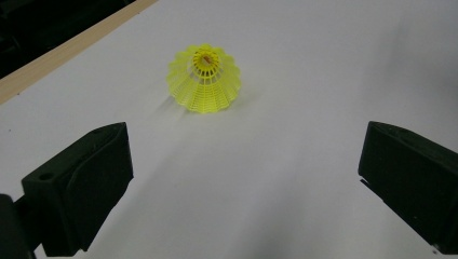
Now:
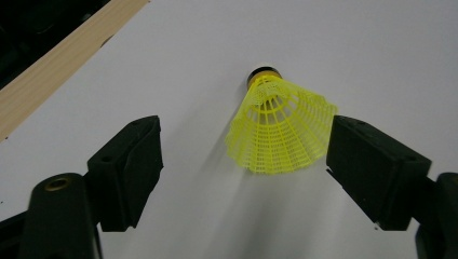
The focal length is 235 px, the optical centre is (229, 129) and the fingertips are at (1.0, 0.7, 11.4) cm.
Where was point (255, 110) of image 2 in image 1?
[197, 76]
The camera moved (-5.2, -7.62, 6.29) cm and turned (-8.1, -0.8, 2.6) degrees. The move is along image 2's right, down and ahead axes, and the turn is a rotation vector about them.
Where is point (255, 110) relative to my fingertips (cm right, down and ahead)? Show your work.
Match in image 1: (197, 76)
Lens distortion: small
With the camera's turn undone = (197, 76) rotated by (8.1, 0.8, -2.6) degrees = (196, 41)
Parallax in y = 41 - 110 = -69 px
Pixels from centre = 41 - 129 = -88 px
Depth = (focal length * move down - pixels from centre * move ahead) / parallax = (235 * (-7.62) - (-88) * 6.29) / (-69) = (-1790.7 - (-553.52)) / (-69) = -1237.18 / (-69) = 17.9 cm
Right of the camera = (x - centre x) * depth / focal length = (255 - 229) * 17.9 / 235 = 2.0 cm
Down from the camera = (y - centre y) * depth / focal length = (110 - 129) * 17.9 / 235 = -1.4 cm
From the fingertips = (right, down, depth) - fingertips = (2.0, -1.4, 17.9) - (1.0, 0.7, 11.4) = (1.0, -2.1, 6.5) cm
If I closed now, would that point be between the fingertips? no
